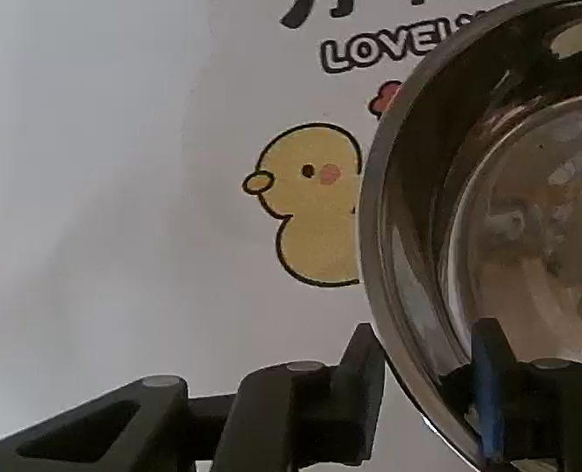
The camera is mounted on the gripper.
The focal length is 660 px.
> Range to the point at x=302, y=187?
Approx. 235 millimeters.
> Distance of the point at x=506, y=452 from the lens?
Approx. 100 millimeters.
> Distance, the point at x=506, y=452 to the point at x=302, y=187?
Approx. 148 millimeters.
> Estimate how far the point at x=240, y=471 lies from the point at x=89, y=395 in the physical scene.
Approx. 175 millimeters.
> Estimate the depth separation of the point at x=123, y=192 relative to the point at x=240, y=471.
Approx. 177 millimeters.
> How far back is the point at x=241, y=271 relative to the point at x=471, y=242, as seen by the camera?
Approx. 67 millimeters.
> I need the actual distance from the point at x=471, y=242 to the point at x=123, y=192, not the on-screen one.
Approx. 143 millimeters.
